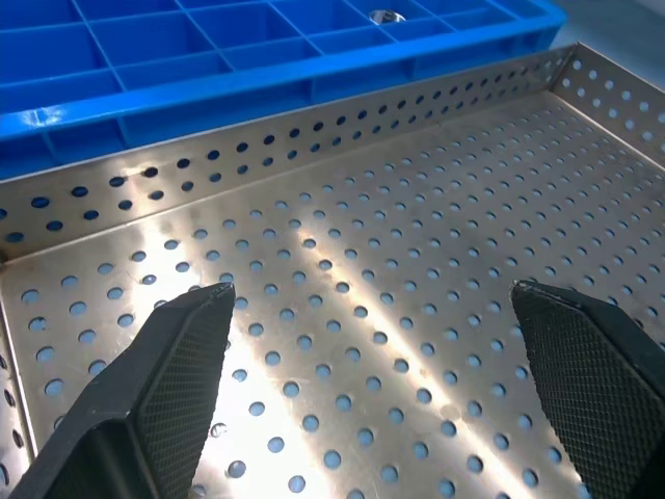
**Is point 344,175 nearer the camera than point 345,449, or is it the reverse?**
point 345,449

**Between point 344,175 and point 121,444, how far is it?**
around 22.0 cm

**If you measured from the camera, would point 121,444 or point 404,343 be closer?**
point 121,444

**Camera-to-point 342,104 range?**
around 24.0 cm

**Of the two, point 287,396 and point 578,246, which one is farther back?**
point 578,246

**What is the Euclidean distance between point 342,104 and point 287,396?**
around 16.3 cm

